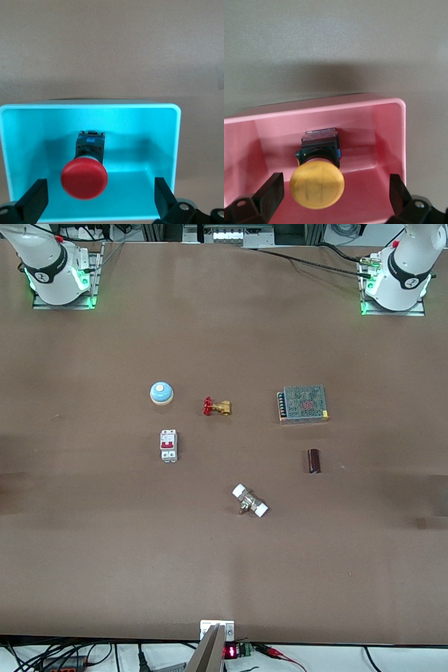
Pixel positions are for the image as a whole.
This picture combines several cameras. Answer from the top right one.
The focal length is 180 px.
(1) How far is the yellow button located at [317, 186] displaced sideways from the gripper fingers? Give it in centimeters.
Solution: Left 1.2cm
